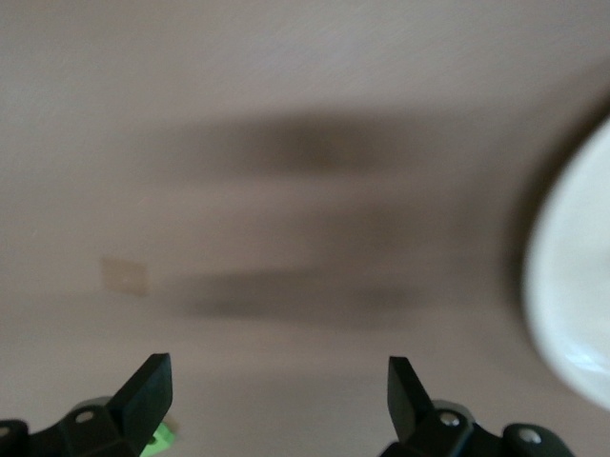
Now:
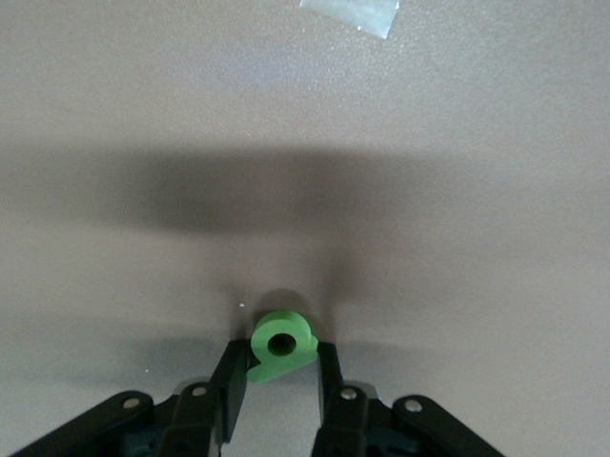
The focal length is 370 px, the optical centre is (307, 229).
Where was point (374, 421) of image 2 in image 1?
on the gripper
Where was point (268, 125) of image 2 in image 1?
[105, 339]
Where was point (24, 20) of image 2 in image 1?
out of view
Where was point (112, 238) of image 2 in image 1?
[52, 395]
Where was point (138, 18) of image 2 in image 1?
[30, 302]
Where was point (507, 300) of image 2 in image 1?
[259, 404]
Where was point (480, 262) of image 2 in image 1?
[236, 388]
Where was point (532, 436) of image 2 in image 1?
out of view
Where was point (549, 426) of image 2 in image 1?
out of view
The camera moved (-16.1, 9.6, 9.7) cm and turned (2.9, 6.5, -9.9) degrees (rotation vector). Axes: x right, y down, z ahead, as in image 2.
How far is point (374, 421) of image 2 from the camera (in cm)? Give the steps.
In image 1: it moves with the camera, so can't triangulate
Depth ≈ 11.0 cm
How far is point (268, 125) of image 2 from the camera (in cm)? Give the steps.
In image 1: (105, 339)
Lens distortion: small
With the camera's turn undone = (105, 339) rotated by (-2.9, -6.5, 9.9) degrees = (23, 325)
Shift in x = 23 - 268 = -245 px
Pixels from centre = 23 - 307 = -284 px
Depth = (focal length × move right - pixels from centre × move ahead) / shift = (370 × (-16.1) - (-284) × 9.7) / (-245) = (-5957 - (-2754.8)) / (-245) = -3202.2 / (-245) = 13.1 cm
